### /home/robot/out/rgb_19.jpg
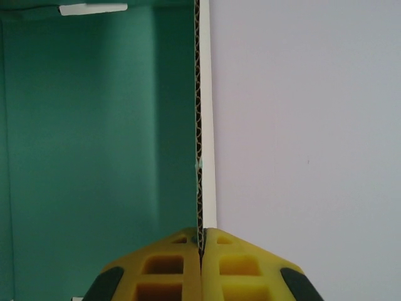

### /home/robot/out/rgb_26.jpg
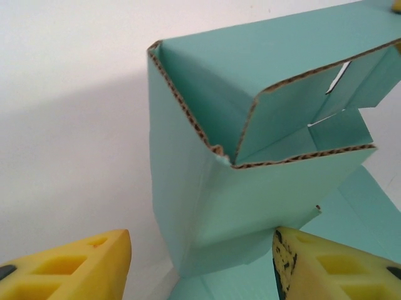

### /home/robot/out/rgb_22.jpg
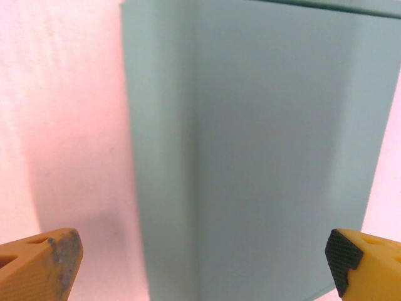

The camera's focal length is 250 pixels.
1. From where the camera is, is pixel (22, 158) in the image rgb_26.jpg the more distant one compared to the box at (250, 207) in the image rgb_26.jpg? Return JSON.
{"answer": true}
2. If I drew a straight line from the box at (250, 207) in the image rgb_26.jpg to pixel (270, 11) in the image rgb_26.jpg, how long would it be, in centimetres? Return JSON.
{"answer_cm": 36.7}
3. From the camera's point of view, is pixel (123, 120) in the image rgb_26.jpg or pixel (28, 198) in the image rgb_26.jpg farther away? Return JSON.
{"answer": "pixel (123, 120) in the image rgb_26.jpg"}
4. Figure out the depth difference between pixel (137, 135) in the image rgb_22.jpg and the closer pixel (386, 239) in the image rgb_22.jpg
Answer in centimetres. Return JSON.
{"answer_cm": 2.6}
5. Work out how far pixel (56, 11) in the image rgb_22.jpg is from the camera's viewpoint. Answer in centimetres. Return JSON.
{"answer_cm": 8.5}
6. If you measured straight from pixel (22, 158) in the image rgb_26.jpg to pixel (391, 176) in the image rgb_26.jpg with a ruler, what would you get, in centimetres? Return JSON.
{"answer_cm": 32.2}
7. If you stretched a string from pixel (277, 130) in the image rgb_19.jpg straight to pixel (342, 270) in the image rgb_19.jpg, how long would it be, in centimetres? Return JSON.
{"answer_cm": 26.9}
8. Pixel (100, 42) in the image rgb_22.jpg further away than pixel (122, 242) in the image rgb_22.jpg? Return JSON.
{"answer": false}
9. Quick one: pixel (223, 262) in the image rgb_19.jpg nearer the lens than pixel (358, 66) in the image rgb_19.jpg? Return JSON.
{"answer": true}
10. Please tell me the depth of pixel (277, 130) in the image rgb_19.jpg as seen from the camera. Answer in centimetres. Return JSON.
{"answer_cm": 43.6}
